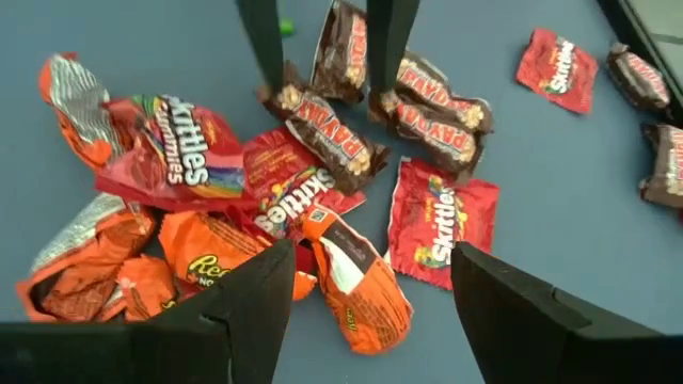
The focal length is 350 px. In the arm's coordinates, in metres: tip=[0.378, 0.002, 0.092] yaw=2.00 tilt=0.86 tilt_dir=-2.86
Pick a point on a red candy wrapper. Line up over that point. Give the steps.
Red candy wrapper: pixel (442, 212)
Spot straight below the gripper: (342, 294)
Error right in the picture ≈ 0.069 m
Error up in the picture ≈ 0.060 m
Picture right, in the arm's axes = (cos(yaw), sin(yaw)) = (cos(2.00), sin(2.00)) = (-0.416, 0.909)
Picture up, in the arm's axes = (-sin(yaw), cos(yaw)) = (-0.909, -0.416)
Move = error right · picture right + error up · picture up = 0.069 · (-0.416, 0.909) + 0.060 · (-0.909, -0.416) = (-0.083, 0.038) m
Goal = tip + move = (0.378, 0.002) + (-0.083, 0.038) = (0.295, 0.040) m
Distance to move = √((-0.083)² + 0.038²) = 0.091 m
Lined up before moving (within 0.02 m)? 0.091 ≥ 0.02, so no
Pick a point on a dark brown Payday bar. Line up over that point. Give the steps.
Dark brown Payday bar: pixel (352, 156)
Spot straight below the gripper: (342, 294)
Error right in the picture ≈ 0.006 m
Error up in the picture ≈ 0.082 m
Picture right, in the arm's axes = (cos(yaw), sin(yaw)) = (cos(2.00), sin(2.00)) = (-0.416, 0.909)
Picture up, in the arm's axes = (-sin(yaw), cos(yaw)) = (-0.909, -0.416)
Move = error right · picture right + error up · picture up = 0.006 · (-0.416, 0.909) + 0.082 · (-0.909, -0.416) = (-0.077, -0.029) m
Goal = tip + move = (0.378, 0.002) + (-0.077, -0.029) = (0.301, -0.027) m
Distance to move = √((-0.077)² + (-0.029)²) = 0.082 m
Lined up before moving (within 0.02 m)? 0.082 ≥ 0.02, so no
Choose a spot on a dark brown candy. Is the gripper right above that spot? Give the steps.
Dark brown candy: pixel (636, 76)
Spot straight below the gripper: (342, 294)
Error right in the picture ≈ 0.286 m
Error up in the picture ≈ 0.220 m
Picture right, in the arm's axes = (cos(yaw), sin(yaw)) = (cos(2.00), sin(2.00)) = (-0.416, 0.909)
Picture up, in the arm's axes = (-sin(yaw), cos(yaw)) = (-0.909, -0.416)
Move = error right · picture right + error up · picture up = 0.286 · (-0.416, 0.909) + 0.220 · (-0.909, -0.416) = (-0.319, 0.168) m
Goal = tip + move = (0.378, 0.002) + (-0.319, 0.168) = (0.059, 0.170) m
Distance to move = √((-0.319)² + 0.168²) = 0.361 m
Lined up (within 0.02 m)? 0.361 ≥ 0.02, so no
